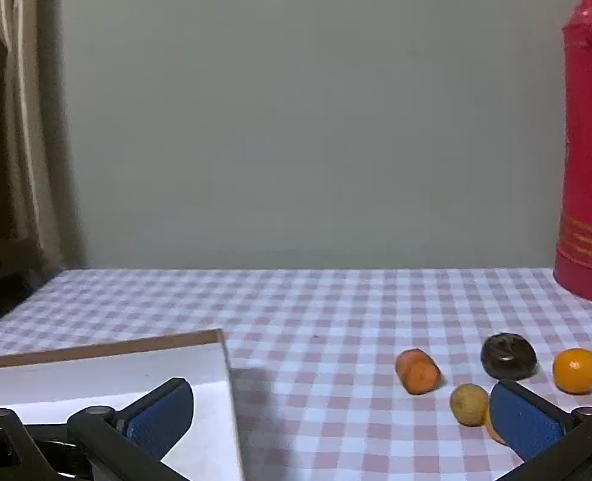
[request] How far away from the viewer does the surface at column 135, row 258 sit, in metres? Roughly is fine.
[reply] 0.67m
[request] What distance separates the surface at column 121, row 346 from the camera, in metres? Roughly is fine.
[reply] 0.31m
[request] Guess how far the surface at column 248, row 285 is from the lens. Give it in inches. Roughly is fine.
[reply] 21in
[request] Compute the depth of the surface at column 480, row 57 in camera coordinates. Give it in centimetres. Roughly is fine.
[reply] 48cm
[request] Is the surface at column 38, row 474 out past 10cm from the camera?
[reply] No
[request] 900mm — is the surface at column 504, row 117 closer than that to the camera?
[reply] Yes
